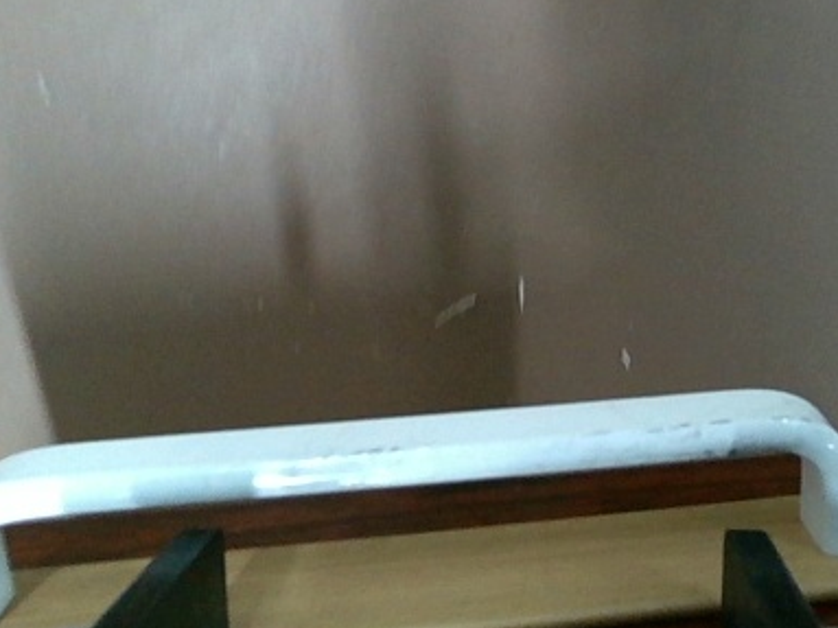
Q1. Side of the handle at pixel <397, 454> with respect to the end effector: left or right?
A) left
B) right
A1. A

Q2. In the camera on the hand, the handle at pixel <397, 454> is how much up or down from the gripper center line?
A) down: 24 millimeters
B) up: 24 millimeters
A2. B

Q3. i need the depth for the handle at pixel <397, 454>
A) 655 millimeters
B) 150 millimeters
C) 313 millimeters
D) 1369 millimeters
A3. B

